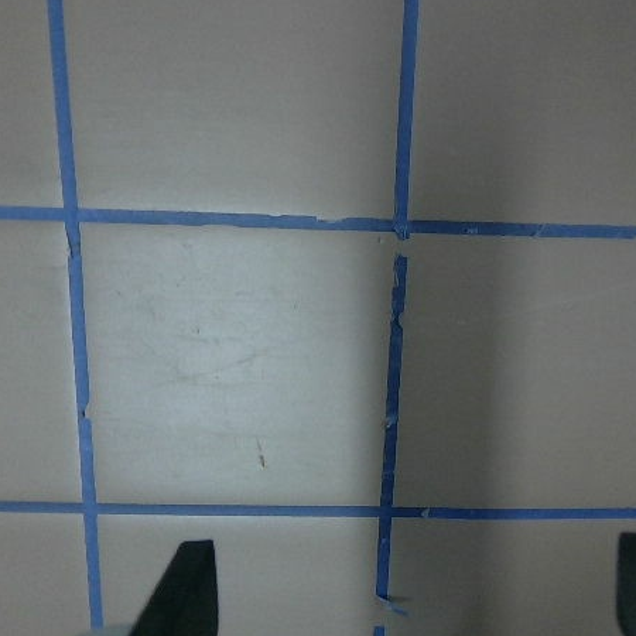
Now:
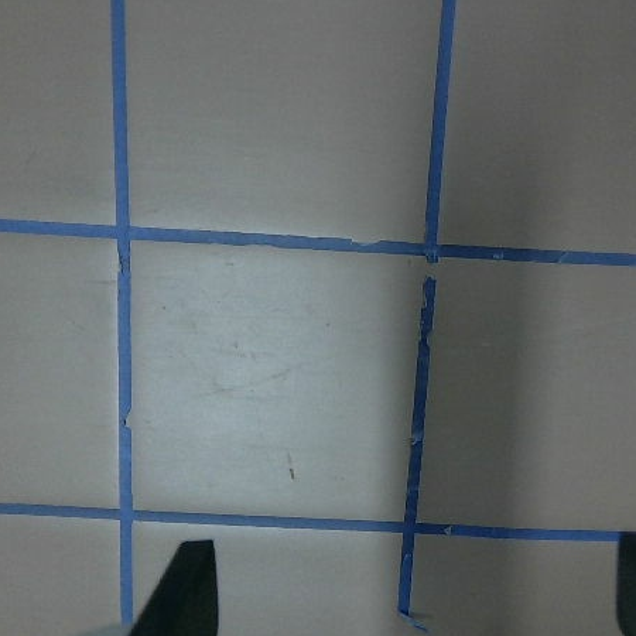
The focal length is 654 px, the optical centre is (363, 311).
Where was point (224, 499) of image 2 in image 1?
[192, 490]
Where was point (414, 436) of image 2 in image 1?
[388, 419]
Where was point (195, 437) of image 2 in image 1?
[159, 427]
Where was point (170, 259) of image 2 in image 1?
[123, 241]
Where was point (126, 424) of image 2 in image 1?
[85, 416]
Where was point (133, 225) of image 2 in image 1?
[82, 206]
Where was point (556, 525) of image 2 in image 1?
[535, 504]
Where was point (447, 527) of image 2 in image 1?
[424, 510]
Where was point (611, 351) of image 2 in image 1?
[590, 327]
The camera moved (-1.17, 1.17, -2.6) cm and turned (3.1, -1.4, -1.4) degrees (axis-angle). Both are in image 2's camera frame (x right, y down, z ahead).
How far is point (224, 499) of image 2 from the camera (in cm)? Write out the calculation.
In image 1: (192, 490)
Lens distortion: small
Corrected for the turn = (192, 490) rotated by (-3.1, 1.4, 1.4) degrees = (202, 523)
Disparity in y = 523 - 499 = 24 px
Pixels from centre = 523 - 311 = 212 px
Depth = (focal length · move down - pixels from centre · move ahead) / disparity = (654 · 1.17 - 212 · (-2.6)) / 24 = (765.18 - (-551.2)) / 24 = 1316.38 / 24 = 54.8 cm
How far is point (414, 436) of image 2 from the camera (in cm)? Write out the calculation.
In image 1: (388, 419)
Lens distortion: small
Corrected for the turn = (388, 419) rotated by (-3.1, 1.4, 1.4) degrees = (401, 457)
Disparity in y = 457 - 436 = 21 px
Pixels from centre = 457 - 311 = 146 px
Depth = (focal length · move down - pixels from centre · move ahead) / disparity = (654 · 1.17 - 146 · (-2.6)) / 21 = (765.18 - (-379.6)) / 21 = 1144.78 / 21 = 54.5 cm
